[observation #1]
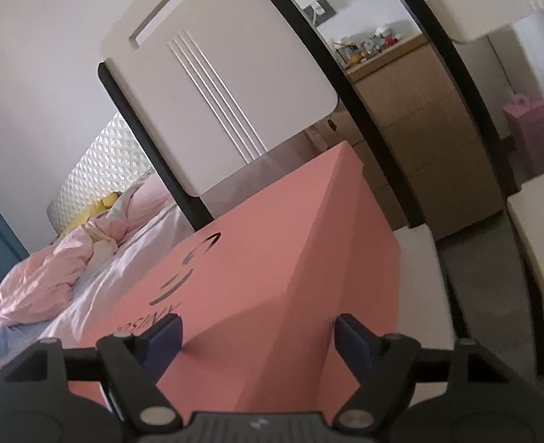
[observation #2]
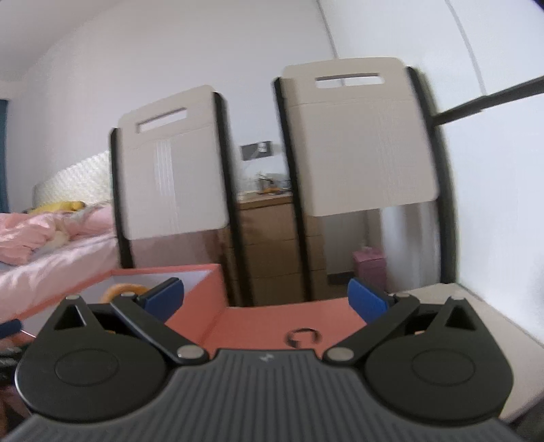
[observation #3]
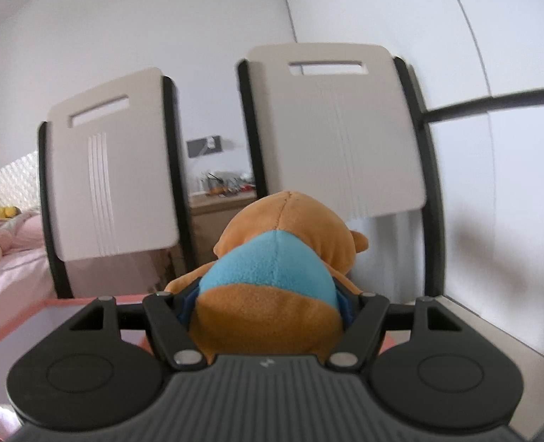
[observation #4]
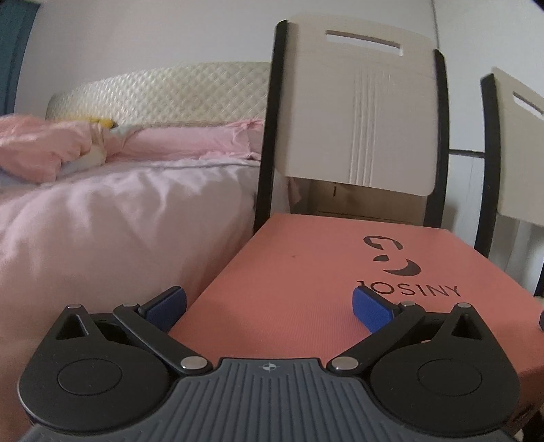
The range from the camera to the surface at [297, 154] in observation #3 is 416 millimetres.
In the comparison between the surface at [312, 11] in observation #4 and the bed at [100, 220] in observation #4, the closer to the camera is the bed at [100, 220] in observation #4.
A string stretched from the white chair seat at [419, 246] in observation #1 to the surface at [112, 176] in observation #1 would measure 1605 millimetres.
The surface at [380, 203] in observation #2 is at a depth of 464 millimetres.
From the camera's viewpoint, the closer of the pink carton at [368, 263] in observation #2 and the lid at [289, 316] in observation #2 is the lid.
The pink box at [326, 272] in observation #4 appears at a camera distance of 194 millimetres.
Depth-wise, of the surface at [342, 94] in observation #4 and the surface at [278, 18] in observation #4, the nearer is the surface at [342, 94] in observation #4.
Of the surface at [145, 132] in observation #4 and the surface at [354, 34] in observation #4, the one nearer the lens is the surface at [354, 34] in observation #4.
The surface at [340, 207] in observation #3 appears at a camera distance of 427 millimetres.
